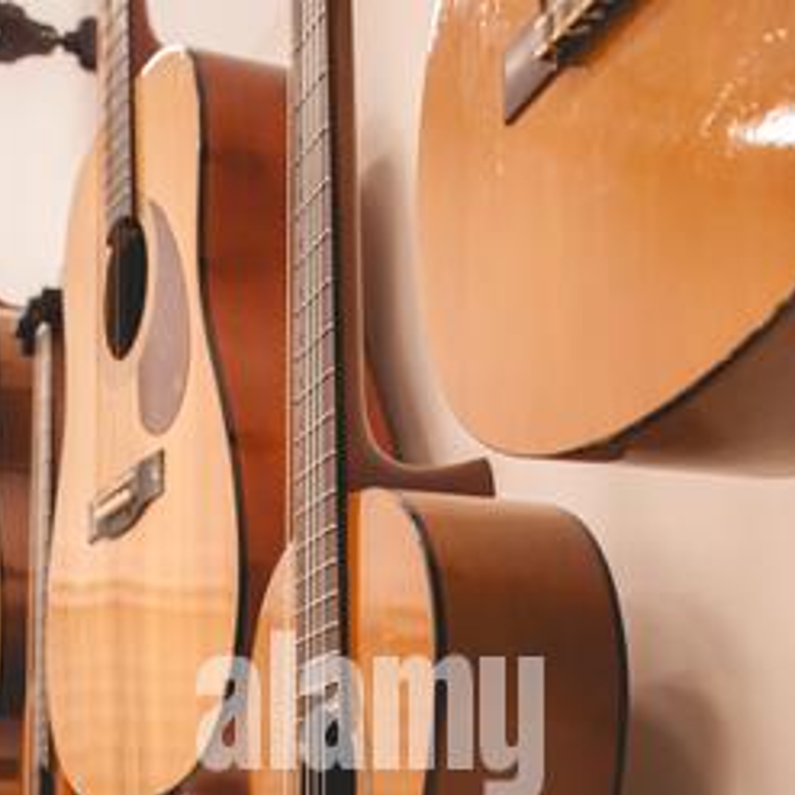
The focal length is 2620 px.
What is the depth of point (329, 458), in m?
1.774
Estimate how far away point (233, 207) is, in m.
2.033
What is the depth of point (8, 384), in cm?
278.8
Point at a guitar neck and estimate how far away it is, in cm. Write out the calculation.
Location: (40, 542)
Opposite edges: (37, 770), (46, 323)
Span in the image = sqrt((46 - 37)^2 + (770 - 323)^2) = 447 px
True span ≈ 44.1 cm
Depth = focal length * true span / span in the image = 2620 * 44.1 / 447 = 258.5 cm
